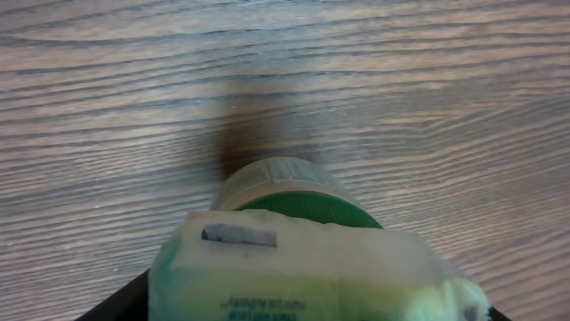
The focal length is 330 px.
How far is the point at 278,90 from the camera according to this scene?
0.171 m

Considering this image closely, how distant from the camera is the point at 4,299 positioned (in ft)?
0.583

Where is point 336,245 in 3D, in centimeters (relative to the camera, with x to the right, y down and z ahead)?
(1.0, 1.7, 6.3)

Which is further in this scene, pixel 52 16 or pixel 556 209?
pixel 556 209

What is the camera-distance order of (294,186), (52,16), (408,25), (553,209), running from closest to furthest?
(294,186)
(52,16)
(408,25)
(553,209)

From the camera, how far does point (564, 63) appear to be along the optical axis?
0.187 m

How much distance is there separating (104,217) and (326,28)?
153 mm

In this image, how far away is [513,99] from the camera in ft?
0.617

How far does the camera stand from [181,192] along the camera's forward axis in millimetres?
177

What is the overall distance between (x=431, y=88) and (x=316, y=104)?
0.067 m

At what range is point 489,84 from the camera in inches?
7.24

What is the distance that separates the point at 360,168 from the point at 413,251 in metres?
0.123

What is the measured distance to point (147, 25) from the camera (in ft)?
0.513

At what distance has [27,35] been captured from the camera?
0.151 meters

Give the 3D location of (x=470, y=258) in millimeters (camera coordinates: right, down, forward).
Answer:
(125, 66, 211)

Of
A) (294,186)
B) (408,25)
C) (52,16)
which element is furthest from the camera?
(408,25)

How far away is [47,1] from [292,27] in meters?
0.112

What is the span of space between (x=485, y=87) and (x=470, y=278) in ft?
0.416

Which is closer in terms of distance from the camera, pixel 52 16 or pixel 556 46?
pixel 52 16

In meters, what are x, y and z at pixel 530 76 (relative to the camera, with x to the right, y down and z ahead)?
(0.146, -0.050, 0.186)

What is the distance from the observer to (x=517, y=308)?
227 millimetres

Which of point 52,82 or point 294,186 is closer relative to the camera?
point 294,186

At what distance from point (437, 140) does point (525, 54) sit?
0.071 metres
